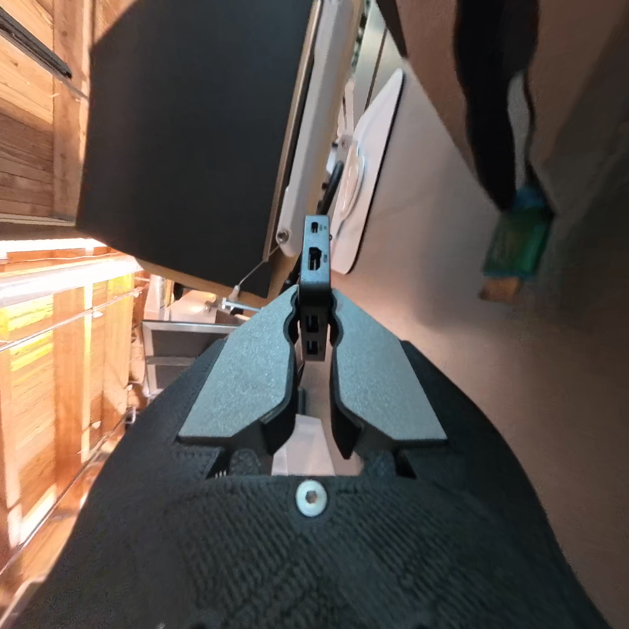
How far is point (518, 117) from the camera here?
0.124 metres

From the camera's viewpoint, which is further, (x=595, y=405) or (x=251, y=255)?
(x=251, y=255)

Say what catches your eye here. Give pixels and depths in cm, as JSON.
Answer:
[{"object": "black switch", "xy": [314, 266], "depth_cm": 12.0}]

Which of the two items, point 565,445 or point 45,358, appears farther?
point 45,358

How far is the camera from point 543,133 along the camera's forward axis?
70 mm

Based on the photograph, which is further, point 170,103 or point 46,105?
point 46,105

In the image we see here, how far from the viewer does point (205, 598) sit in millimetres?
39

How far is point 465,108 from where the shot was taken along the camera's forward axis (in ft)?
0.280

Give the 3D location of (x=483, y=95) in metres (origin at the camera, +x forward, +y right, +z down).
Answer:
(0.085, 0.054, -0.070)

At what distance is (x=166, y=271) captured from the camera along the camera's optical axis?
0.312 meters

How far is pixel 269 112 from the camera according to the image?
241 millimetres

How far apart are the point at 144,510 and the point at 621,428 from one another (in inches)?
4.83

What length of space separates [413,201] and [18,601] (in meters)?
5.489

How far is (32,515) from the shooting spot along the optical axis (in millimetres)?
3800

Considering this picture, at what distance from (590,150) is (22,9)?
4675 millimetres

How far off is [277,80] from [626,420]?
312 millimetres

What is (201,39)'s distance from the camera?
262mm

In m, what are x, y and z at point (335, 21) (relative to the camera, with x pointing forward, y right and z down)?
(0.206, 0.016, -0.229)
